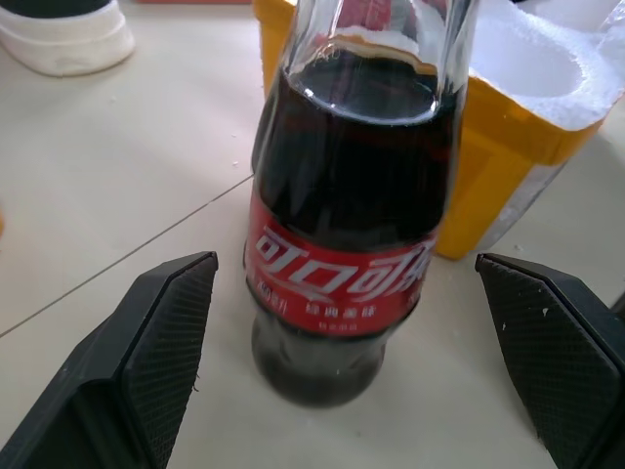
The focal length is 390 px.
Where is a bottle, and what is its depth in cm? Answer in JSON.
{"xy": [358, 134], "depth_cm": 8.0}
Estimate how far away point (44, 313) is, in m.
0.172
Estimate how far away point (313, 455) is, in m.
0.145
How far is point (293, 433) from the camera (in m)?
0.149
